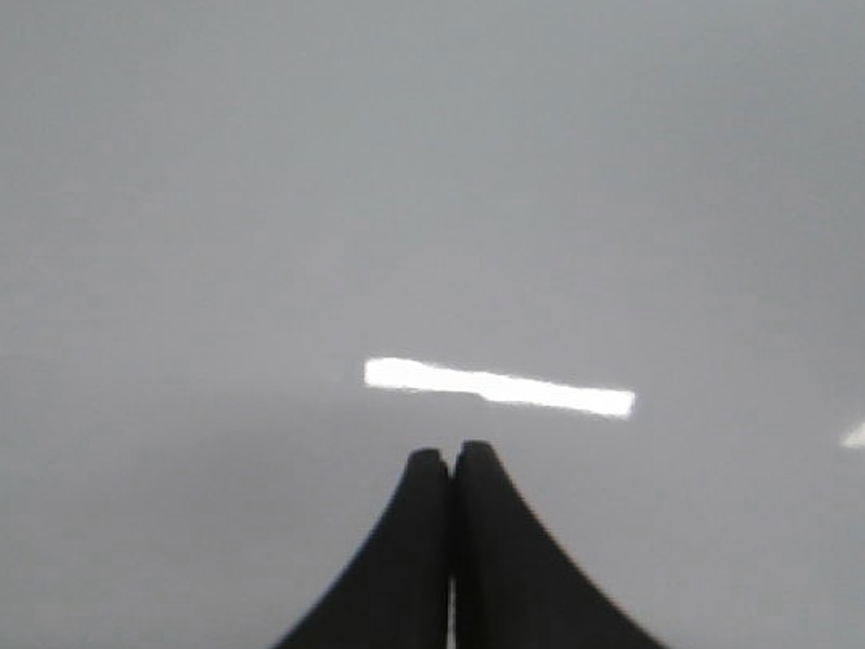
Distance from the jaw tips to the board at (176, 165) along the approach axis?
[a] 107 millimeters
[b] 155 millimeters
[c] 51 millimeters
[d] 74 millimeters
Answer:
[a]
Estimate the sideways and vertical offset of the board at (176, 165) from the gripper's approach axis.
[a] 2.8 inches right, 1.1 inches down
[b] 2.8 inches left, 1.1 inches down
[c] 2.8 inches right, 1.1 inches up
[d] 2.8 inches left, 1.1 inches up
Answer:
[d]
